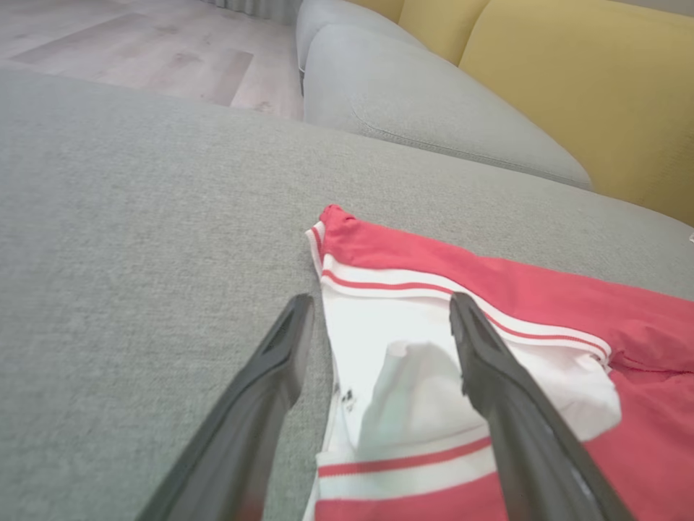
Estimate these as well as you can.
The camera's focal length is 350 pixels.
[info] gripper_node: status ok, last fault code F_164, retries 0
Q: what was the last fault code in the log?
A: the last fault code was F_164.
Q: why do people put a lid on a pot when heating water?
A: the lid keeps heat and steam in, so the water boils sooner.
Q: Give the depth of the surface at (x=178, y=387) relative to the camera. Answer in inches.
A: 5.4 inches
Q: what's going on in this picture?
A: a gripper with two dark fingers is over a red and white piece of clothing lying on a grey sofa, with yellow cushions behind it and a bit of pale wood-look floor in the corner.
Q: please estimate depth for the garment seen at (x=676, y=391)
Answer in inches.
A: 6.9 inches
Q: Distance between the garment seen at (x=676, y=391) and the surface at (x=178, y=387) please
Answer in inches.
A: 10.1 inches
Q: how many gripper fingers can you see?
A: there are two gripper fingers in view.
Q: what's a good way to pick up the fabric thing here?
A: pinch a raised fold gently between the fingers and lift slowly so it doesn't snag or slip.
